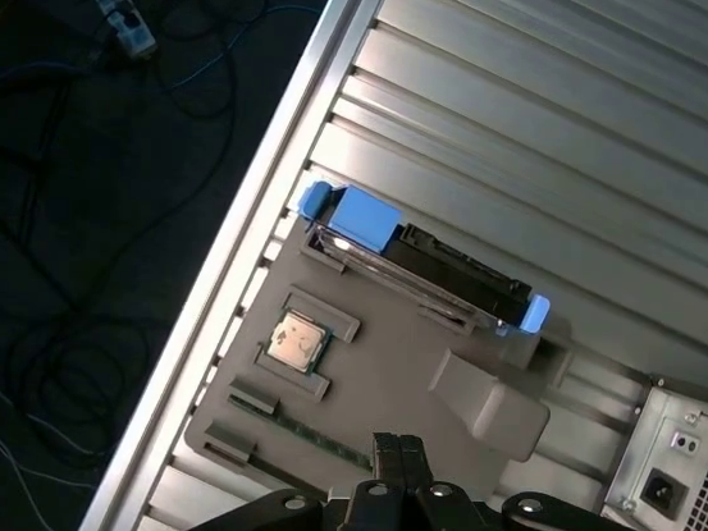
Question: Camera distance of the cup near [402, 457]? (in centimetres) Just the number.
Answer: not in frame

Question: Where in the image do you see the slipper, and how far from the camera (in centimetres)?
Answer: not in the image

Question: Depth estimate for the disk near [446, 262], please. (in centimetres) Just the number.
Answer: 22.0

